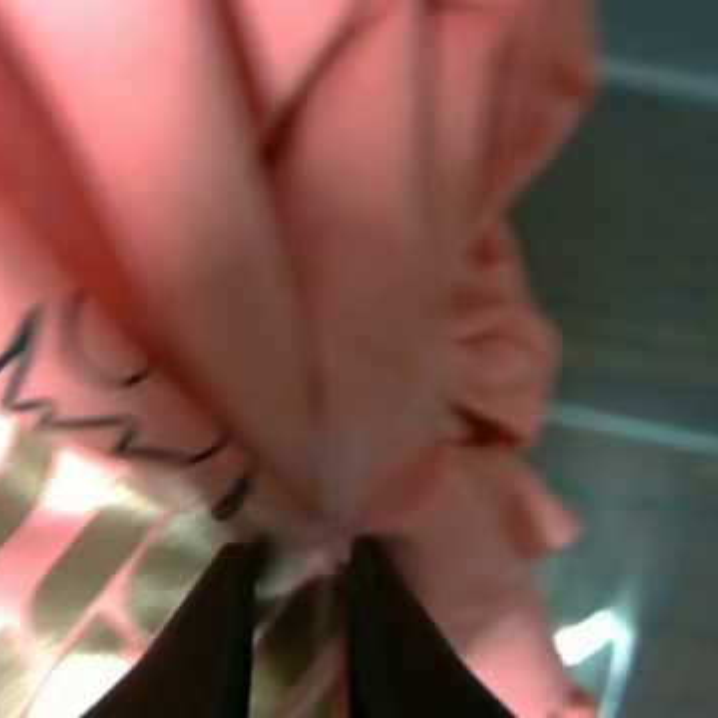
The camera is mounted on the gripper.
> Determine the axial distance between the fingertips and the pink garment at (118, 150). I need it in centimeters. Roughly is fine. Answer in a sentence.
Along where the gripper points, the separation between its tips and the pink garment at (118, 150) is 5 centimeters.
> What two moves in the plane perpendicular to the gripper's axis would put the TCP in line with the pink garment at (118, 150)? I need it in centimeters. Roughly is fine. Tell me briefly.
You'd move 3 centimeters left and 6 centimeters up.
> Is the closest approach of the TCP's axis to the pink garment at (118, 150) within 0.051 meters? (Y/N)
N
